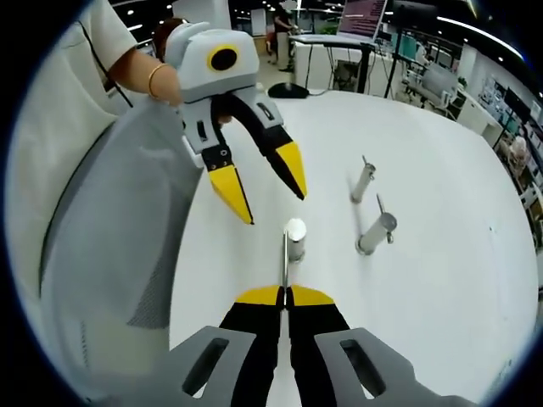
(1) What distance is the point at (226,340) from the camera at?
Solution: 49 mm
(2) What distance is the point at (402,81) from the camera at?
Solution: 1686 mm
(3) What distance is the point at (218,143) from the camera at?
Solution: 131 mm
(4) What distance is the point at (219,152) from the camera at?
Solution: 130 mm
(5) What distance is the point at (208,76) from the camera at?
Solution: 113 mm
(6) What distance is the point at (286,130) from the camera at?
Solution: 324 mm
